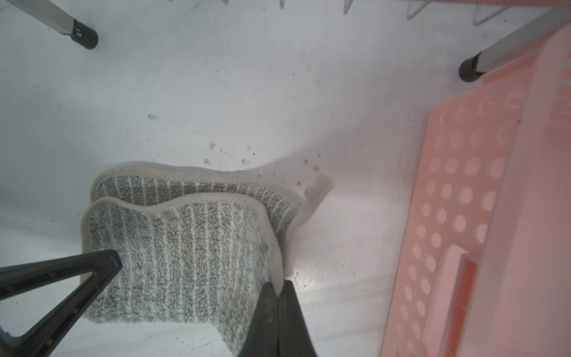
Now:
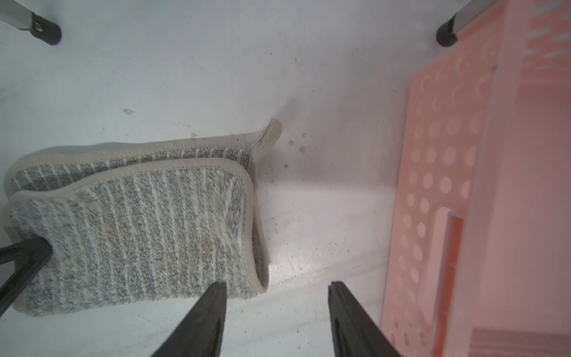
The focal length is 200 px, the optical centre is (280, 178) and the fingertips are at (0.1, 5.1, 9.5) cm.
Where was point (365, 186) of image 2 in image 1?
[376, 211]
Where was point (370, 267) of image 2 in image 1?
[375, 292]
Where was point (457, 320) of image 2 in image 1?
out of view
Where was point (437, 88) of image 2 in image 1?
[457, 125]
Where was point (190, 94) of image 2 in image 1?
[212, 106]
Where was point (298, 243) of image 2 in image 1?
[304, 260]
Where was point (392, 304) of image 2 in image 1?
[394, 333]
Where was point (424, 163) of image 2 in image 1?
[439, 197]
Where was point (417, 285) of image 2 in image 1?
[423, 319]
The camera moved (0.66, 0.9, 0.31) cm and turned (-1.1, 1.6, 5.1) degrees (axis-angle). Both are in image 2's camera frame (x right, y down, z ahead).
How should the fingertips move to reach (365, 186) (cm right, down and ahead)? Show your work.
In image 1: (376, 211)
Lens distortion: small, but non-square pixels can throw off triangulation
Depth by eye ≈ 16.4 cm
Right of the camera = (x - centre x) × depth / focal length = (365 - 280) × 16.4 / 200 = 7.0 cm
Down from the camera = (y - centre y) × depth / focal length = (186 - 178) × 16.4 / 200 = 0.7 cm
From the fingertips = (right, down, depth) - fingertips = (7.0, 0.7, 16.4) - (0.1, 5.1, 9.5) = (6.9, -4.4, 6.9) cm
Between the fingers? no
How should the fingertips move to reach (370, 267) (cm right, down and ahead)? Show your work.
In image 1: (375, 292)
Lens distortion: small, but non-square pixels can throw off triangulation
Depth by eye ≈ 17.3 cm
Right of the camera ≈ 7.8 cm
Down from the camera ≈ 7.2 cm
From the fingertips = (right, down, depth) - fingertips = (7.8, 7.2, 17.3) - (0.1, 5.1, 9.5) = (7.7, 2.1, 7.8) cm
Between the fingers? no
